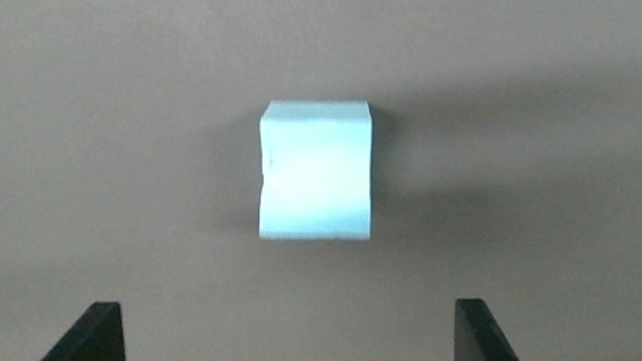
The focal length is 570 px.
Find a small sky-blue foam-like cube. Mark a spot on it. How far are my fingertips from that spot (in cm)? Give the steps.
Where the fingertips would meet: at (291, 337), depth: about 16.4 cm
Small sky-blue foam-like cube: at (317, 170), depth: about 28.7 cm
Ahead = object depth - fingertip depth = 28.7 - 16.4 = 12.3 cm
Right of the fingertips: about 0.5 cm
Down from the fingertips: about -3.8 cm
Distance = sqrt(ahead^2 + right^2 + down^2) = sqrt(12.3^2 + 0.5^2 + (-3.8)^2) = 12.9 cm
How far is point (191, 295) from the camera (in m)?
0.358
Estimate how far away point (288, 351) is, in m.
0.363
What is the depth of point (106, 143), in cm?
34.0
